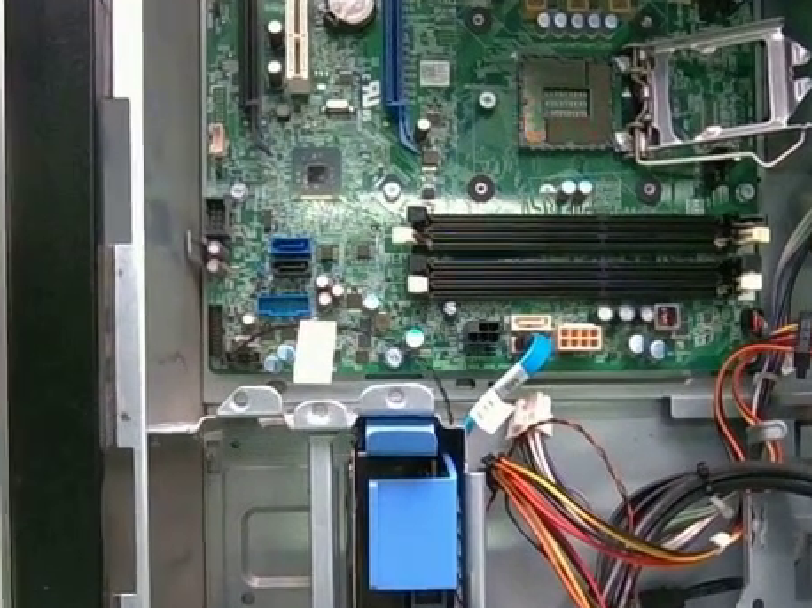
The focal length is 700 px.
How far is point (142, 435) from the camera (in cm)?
15.3
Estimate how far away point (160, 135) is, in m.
0.248
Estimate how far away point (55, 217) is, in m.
0.146
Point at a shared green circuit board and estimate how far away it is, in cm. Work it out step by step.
Pixel: (511, 77)
Edge pixels: (206, 176), (756, 176)
Size in pixels = 756 − 206 = 550 px
Real size ≈ 24.0 cm
Depth = focal length × real size / size in pixels = 700 × 24.0 / 550 = 30.5 cm
